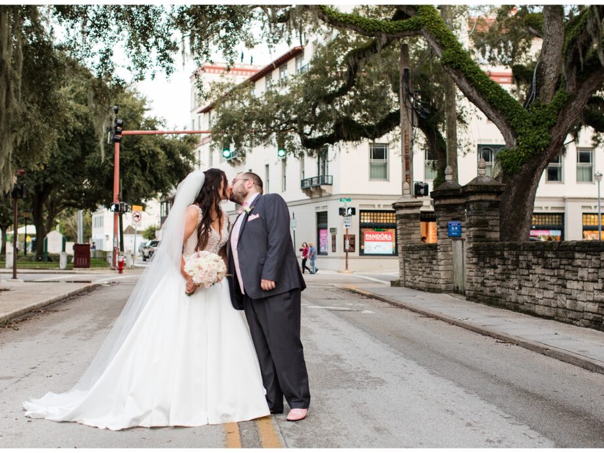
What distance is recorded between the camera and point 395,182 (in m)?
43.8

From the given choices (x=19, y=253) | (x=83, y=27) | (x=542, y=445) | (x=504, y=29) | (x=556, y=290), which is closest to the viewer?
(x=542, y=445)

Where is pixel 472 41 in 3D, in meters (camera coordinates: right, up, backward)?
(6.39, 6.92, -26.65)

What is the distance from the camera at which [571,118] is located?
56.7 ft

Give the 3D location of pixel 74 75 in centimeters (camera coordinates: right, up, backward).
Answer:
(-568, 377, -1785)

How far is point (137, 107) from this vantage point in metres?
39.8

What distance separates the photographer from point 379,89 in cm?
2569

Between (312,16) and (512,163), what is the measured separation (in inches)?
248

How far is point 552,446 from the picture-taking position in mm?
5097

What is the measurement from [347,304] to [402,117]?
24.8 ft

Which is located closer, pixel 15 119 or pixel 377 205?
pixel 15 119

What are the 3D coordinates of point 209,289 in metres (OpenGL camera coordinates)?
(-0.77, -0.53, -5.99)

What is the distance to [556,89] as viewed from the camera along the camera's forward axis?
1796 cm

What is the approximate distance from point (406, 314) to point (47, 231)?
132 feet

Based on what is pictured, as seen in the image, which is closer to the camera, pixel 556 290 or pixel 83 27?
pixel 556 290

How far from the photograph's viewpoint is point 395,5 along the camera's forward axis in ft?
67.9

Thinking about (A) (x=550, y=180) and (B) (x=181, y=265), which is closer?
(B) (x=181, y=265)

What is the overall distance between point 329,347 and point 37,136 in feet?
36.6

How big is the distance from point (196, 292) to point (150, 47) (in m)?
12.4

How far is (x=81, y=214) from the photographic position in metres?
62.9

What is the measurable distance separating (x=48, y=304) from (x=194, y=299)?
1205 centimetres

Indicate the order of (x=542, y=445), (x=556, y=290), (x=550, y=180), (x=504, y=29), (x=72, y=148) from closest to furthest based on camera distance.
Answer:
(x=542, y=445) → (x=556, y=290) → (x=504, y=29) → (x=72, y=148) → (x=550, y=180)

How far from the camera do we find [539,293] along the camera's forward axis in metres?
14.1
